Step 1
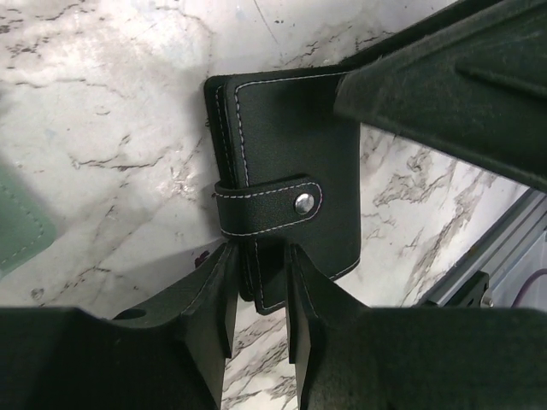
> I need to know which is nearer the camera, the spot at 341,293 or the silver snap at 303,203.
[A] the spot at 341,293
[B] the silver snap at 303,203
[A] the spot at 341,293
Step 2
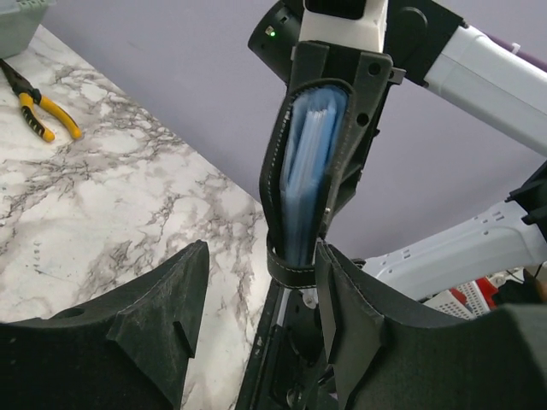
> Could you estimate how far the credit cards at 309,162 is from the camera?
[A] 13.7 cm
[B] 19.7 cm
[A] 13.7 cm
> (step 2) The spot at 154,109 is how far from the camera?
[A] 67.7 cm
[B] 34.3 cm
[A] 67.7 cm
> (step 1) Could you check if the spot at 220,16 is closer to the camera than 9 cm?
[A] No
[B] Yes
[A] No
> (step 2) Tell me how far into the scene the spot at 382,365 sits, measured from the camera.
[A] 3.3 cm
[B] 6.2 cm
[B] 6.2 cm
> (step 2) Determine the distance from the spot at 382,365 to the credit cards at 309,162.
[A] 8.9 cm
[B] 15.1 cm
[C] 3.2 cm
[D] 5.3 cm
[A] 8.9 cm
